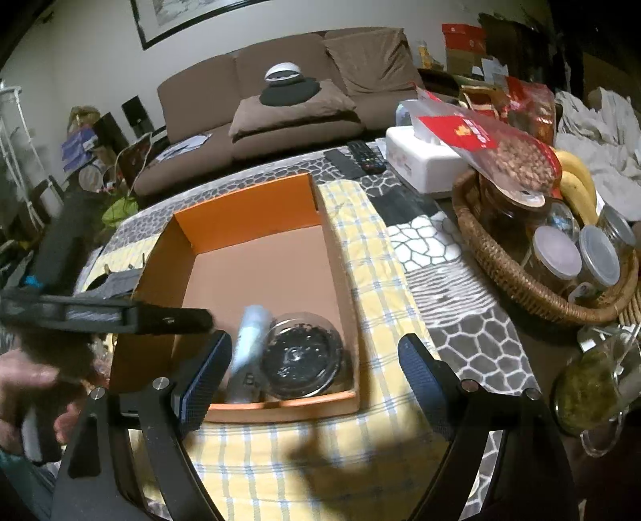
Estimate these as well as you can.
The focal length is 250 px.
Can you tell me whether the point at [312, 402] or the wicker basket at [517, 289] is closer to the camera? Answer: The point at [312, 402] is closer.
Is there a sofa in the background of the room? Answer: Yes, there is a brown sofa at the back of the room.
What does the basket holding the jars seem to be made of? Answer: It seems to be made of woven wicker.
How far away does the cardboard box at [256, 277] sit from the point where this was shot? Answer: About 13.8 inches from the camera.
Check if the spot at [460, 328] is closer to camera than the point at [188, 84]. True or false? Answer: True
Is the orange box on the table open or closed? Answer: The orange box is open at the top.
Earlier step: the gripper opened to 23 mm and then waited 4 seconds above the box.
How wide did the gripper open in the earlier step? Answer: 23 mm
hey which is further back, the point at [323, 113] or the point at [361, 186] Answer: My answer is the point at [323, 113].
